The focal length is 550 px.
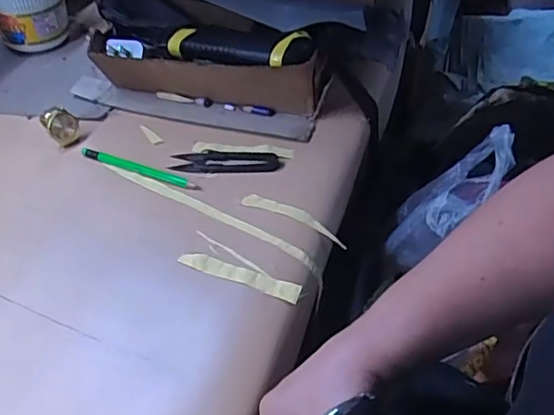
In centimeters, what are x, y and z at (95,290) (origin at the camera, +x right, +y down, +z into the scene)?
(-13.6, 6.2, 41.2)

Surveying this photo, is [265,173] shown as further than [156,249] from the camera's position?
Yes

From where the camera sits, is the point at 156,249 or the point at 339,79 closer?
the point at 156,249

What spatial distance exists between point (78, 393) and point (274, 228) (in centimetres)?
18.3

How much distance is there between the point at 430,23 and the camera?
34.92 inches

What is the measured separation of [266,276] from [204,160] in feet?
0.46

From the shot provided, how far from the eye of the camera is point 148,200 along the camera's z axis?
0.47 m

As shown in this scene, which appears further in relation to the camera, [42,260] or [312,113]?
[312,113]

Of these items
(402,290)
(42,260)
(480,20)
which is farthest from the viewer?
(480,20)

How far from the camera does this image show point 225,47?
1.641 feet

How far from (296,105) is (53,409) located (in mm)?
326

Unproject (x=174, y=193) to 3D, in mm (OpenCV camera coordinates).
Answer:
(-88, -12, 474)

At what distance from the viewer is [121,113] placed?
54.5 centimetres

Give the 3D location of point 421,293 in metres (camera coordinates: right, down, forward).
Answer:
(0.081, 0.048, 0.307)

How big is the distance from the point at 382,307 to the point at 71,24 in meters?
0.54

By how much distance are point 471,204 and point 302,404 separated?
252 mm

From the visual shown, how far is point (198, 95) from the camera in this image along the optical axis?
21.44 inches

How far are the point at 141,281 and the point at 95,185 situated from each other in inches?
4.60

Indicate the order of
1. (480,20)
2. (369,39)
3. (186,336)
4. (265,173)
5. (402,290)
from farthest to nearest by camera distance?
(480,20), (369,39), (265,173), (186,336), (402,290)

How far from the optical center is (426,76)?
885 mm

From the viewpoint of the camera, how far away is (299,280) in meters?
0.41

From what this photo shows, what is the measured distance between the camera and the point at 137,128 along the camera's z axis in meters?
0.53

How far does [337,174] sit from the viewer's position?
0.49m
